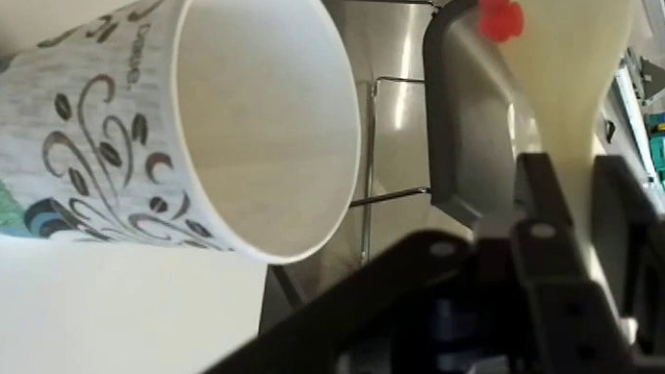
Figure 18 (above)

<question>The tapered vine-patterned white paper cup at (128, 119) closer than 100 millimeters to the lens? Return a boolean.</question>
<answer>False</answer>
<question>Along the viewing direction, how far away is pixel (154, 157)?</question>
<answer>About 180 millimeters.</answer>
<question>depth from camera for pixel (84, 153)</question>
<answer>About 195 millimeters.</answer>
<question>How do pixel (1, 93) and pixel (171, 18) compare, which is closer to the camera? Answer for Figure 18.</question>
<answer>Pixel (171, 18).</answer>
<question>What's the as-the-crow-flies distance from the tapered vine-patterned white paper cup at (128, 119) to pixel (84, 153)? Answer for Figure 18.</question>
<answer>About 21 millimeters.</answer>
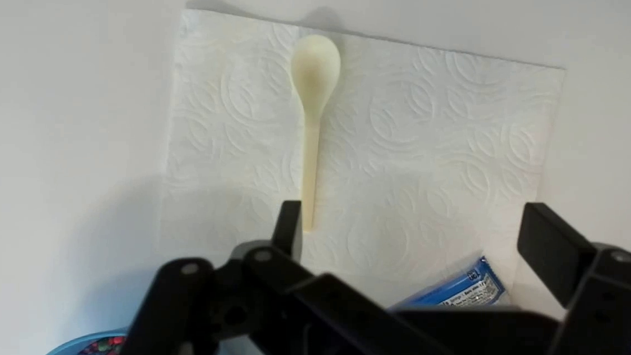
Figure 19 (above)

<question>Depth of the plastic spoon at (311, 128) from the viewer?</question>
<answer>About 298 millimeters.</answer>
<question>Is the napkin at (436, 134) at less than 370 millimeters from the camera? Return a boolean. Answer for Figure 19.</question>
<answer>True</answer>
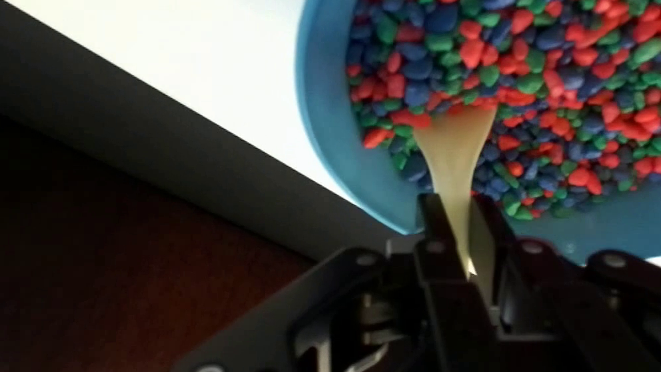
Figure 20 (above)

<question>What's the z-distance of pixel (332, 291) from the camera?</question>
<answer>About 108 millimeters.</answer>
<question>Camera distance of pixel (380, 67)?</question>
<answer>About 153 millimeters.</answer>
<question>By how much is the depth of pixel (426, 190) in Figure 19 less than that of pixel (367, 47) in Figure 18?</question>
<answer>1680 millimeters.</answer>
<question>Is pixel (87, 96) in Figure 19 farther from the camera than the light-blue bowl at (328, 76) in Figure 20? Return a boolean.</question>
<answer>True</answer>
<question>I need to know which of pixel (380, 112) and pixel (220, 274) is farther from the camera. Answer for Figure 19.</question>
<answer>Pixel (380, 112).</answer>
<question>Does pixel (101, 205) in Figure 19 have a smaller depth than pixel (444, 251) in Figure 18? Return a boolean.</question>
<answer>False</answer>
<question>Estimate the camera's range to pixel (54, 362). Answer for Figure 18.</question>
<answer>About 278 millimeters.</answer>
